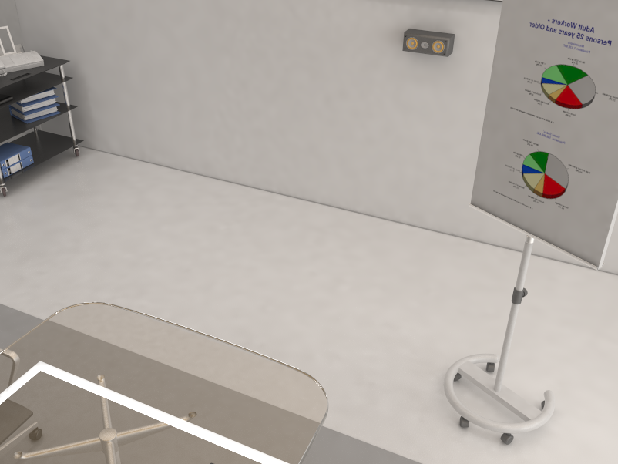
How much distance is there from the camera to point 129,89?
224 inches

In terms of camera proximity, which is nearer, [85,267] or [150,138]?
[85,267]

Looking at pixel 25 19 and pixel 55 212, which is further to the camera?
pixel 25 19

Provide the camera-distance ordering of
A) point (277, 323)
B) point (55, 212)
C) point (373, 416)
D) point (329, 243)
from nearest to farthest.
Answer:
point (373, 416)
point (277, 323)
point (329, 243)
point (55, 212)

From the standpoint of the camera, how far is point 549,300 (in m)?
4.34

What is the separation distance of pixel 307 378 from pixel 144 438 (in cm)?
66

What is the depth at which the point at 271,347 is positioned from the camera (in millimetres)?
3908

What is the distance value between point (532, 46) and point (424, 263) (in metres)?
2.18

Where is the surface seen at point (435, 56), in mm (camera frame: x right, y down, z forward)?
(814, -1128, 4447)

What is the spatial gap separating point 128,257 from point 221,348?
6.91ft

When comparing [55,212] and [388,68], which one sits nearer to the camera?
[388,68]

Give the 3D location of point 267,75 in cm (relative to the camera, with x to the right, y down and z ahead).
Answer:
(-31, -116, 506)

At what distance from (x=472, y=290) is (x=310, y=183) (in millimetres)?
1576

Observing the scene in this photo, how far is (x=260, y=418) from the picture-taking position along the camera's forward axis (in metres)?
2.47

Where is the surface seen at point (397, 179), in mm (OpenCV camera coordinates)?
(639, -377, 4992)

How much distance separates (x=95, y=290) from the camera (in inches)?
171

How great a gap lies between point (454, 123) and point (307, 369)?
1.97m

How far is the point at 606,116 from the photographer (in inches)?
101

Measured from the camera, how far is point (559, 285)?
14.7ft

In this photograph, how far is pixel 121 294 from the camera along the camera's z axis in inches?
170

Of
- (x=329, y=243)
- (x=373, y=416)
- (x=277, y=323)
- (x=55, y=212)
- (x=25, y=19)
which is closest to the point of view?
(x=373, y=416)

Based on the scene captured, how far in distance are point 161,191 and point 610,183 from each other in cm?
372

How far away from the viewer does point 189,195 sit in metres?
5.47
